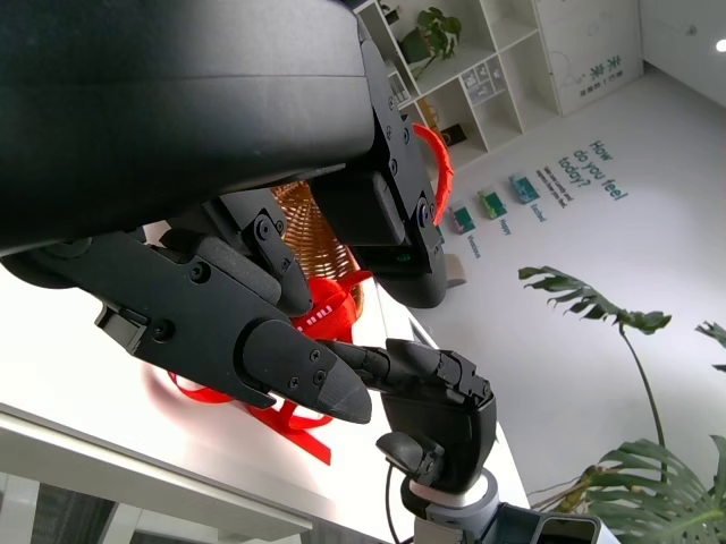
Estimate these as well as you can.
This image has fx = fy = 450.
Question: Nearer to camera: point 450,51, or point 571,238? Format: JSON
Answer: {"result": "point 571,238"}

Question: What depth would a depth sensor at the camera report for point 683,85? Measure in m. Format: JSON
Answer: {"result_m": 3.39}

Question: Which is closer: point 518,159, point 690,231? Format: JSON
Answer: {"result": "point 690,231"}

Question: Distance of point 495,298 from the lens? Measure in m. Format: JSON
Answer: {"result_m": 3.18}

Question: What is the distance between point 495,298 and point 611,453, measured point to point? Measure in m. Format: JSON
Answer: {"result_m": 1.77}

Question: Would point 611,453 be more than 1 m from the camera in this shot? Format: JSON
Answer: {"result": true}

